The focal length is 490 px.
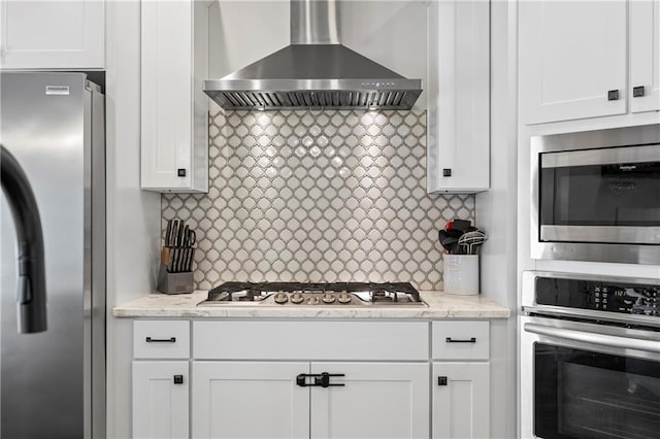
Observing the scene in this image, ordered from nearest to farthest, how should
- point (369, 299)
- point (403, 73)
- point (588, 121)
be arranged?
point (588, 121), point (369, 299), point (403, 73)

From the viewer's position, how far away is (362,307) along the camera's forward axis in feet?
6.75

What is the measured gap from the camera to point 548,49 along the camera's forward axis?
1.90 meters

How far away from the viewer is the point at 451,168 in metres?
2.32

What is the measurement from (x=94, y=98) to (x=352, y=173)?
50.4 inches

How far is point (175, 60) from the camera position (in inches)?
90.7

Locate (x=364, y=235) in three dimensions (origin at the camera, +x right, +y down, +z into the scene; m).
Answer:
(0.19, 0.09, 2.64)

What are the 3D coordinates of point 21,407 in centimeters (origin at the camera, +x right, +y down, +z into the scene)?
(-117, 71, 186)

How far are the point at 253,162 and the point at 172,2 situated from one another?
854 millimetres

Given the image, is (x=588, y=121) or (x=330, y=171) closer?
(x=588, y=121)

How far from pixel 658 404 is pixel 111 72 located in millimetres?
2444

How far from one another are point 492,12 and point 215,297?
5.98ft

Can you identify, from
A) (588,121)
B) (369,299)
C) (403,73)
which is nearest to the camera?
(588,121)

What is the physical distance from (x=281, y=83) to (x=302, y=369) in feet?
4.09

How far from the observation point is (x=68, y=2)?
207cm

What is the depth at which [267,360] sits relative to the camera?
2.04 m

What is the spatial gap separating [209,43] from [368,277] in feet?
5.00

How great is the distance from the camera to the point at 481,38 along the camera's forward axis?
228 cm

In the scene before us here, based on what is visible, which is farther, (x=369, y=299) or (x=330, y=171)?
(x=330, y=171)

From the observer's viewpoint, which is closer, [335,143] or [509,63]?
[509,63]

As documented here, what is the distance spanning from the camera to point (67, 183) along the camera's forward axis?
1.88 m

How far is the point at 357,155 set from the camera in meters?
2.64

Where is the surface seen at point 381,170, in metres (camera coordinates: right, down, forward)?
(0.27, -0.26, 2.64)
